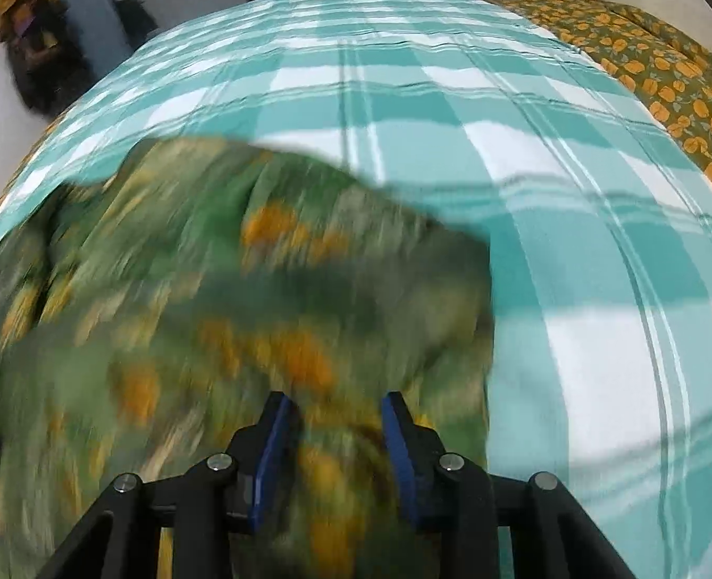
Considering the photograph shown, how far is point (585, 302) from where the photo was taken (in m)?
0.14

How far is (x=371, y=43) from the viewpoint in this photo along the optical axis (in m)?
0.37

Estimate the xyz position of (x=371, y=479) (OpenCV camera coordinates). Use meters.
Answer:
(0.005, 0.059, 0.088)

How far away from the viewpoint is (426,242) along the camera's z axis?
149 mm

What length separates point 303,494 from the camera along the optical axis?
0.276ft

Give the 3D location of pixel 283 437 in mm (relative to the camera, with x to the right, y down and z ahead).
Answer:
(-21, 43, 86)

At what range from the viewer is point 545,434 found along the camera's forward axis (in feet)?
0.36

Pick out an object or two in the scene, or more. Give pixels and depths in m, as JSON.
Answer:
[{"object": "garment", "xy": [236, 277], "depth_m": 0.132}]

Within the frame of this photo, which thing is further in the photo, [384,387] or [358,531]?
[384,387]

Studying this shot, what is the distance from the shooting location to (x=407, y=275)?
0.444 feet

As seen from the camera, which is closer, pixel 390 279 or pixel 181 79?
pixel 390 279

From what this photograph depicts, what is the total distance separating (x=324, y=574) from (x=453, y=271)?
5.08 inches

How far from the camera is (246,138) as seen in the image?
0.25 meters

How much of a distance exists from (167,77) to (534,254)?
0.62 metres

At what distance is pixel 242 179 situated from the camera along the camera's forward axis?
6.61 inches

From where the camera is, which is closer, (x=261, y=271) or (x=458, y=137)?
(x=261, y=271)

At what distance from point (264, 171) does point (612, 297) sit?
0.686ft

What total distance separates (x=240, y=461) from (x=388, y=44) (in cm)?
50.2
